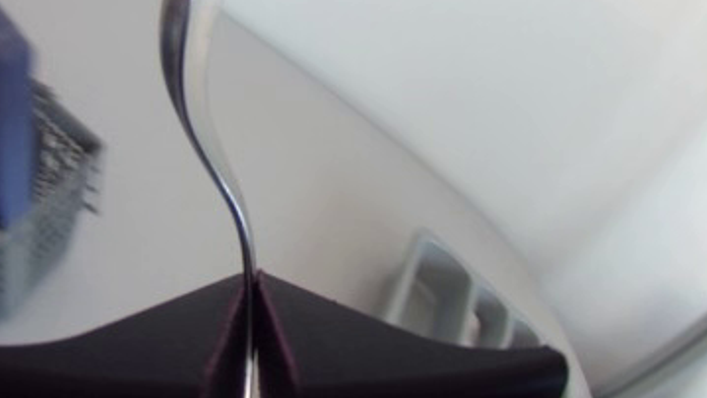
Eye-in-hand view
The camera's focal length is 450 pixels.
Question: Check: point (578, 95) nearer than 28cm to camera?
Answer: no

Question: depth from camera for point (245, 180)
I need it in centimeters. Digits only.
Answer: 45

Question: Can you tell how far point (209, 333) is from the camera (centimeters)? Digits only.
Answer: 6

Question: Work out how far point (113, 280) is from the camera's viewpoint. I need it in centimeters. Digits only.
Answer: 29

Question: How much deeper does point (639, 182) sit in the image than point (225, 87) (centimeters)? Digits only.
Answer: 13

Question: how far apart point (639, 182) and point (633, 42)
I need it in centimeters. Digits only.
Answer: 24

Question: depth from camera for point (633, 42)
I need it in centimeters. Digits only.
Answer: 56

